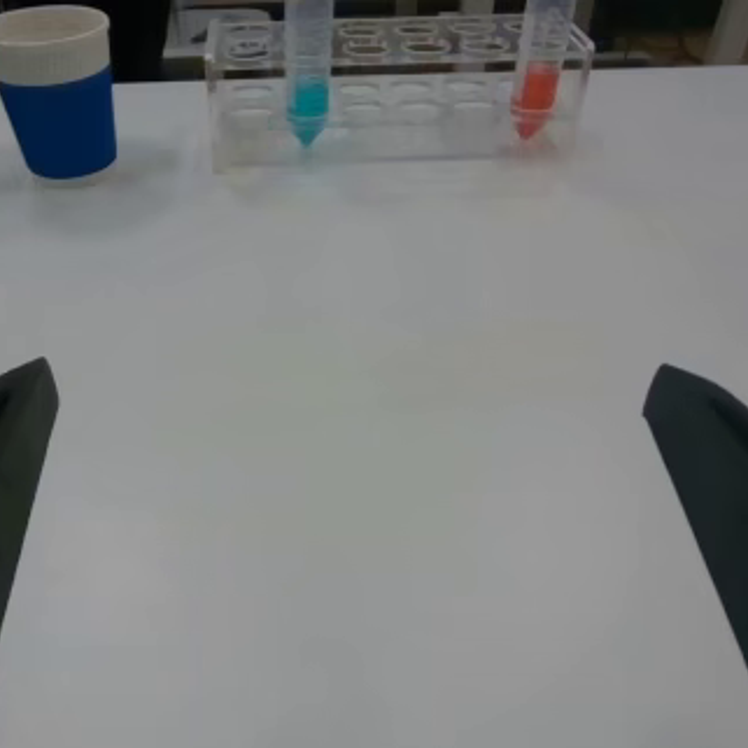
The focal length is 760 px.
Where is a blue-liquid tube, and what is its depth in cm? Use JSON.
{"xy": [308, 38], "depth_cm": 45.1}
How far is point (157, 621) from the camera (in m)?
0.256
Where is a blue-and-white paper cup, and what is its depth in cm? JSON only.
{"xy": [68, 124], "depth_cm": 45.3}
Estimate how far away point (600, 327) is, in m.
0.367
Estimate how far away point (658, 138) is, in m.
0.521
